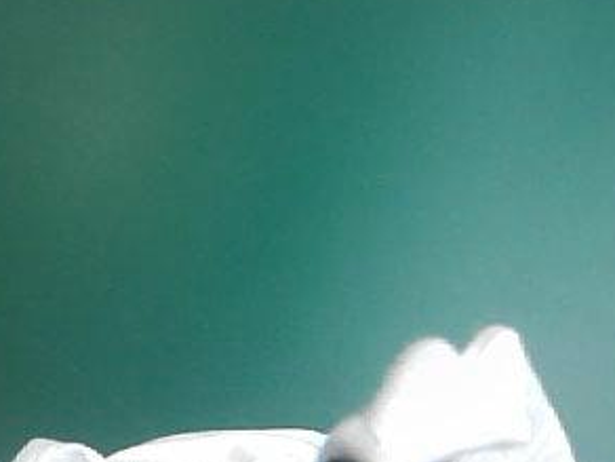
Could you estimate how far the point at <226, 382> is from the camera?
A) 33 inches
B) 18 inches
B)
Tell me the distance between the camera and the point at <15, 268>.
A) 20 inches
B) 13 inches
A)
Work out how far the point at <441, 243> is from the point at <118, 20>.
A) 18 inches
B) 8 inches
B)
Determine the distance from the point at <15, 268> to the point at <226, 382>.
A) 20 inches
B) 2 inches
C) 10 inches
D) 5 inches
D)
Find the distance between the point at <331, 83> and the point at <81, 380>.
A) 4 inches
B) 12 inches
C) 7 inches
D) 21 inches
C)
